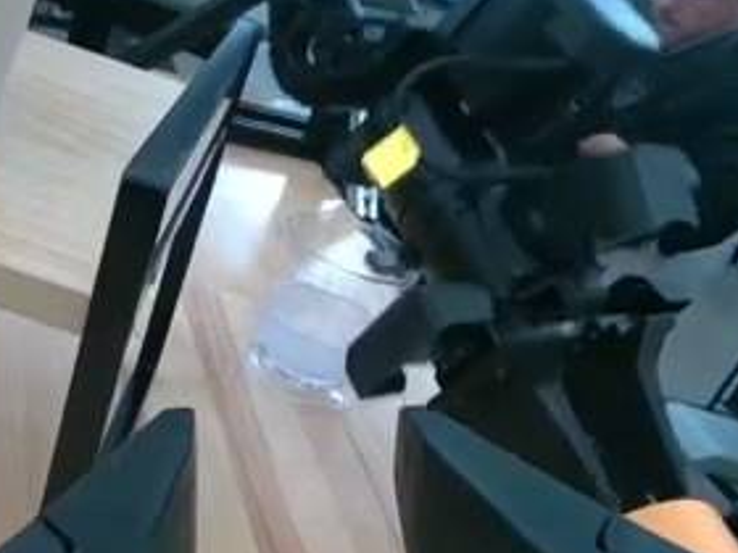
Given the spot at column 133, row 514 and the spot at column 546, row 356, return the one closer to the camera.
Of the spot at column 546, row 356 and the spot at column 133, row 514, the one nearer the lens is the spot at column 133, row 514.
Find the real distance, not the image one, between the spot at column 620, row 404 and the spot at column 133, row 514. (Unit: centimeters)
distance from the spot at column 620, row 404 to the spot at column 133, row 514 is roughly 33.3 cm
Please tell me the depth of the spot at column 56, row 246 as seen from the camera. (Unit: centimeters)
The range from the camera to the spot at column 56, row 246 is 20.0 cm.
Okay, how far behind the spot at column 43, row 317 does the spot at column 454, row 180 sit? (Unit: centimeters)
How much farther the spot at column 454, row 180 is than the spot at column 43, row 317 from the camera: 18.7 cm.
